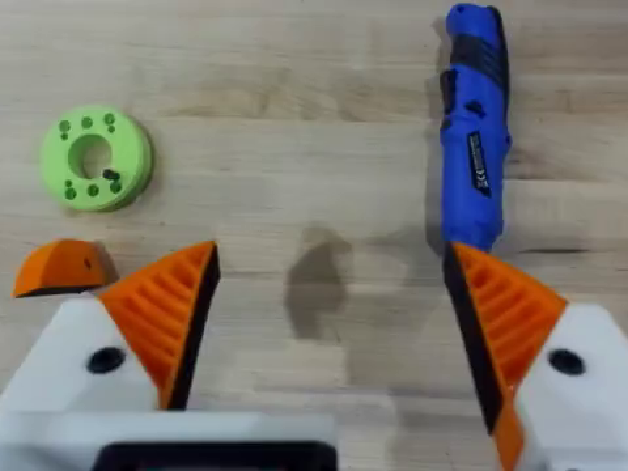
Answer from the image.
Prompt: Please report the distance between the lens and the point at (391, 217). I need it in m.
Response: 0.402 metres

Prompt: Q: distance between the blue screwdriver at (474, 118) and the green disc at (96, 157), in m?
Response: 0.317 metres

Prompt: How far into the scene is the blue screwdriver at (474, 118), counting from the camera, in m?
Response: 0.362 metres

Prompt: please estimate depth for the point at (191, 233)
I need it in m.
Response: 0.413 metres

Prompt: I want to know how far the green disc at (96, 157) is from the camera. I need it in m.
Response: 0.420 metres

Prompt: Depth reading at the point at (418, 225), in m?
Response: 0.400 metres

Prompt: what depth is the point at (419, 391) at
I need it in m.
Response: 0.392 metres

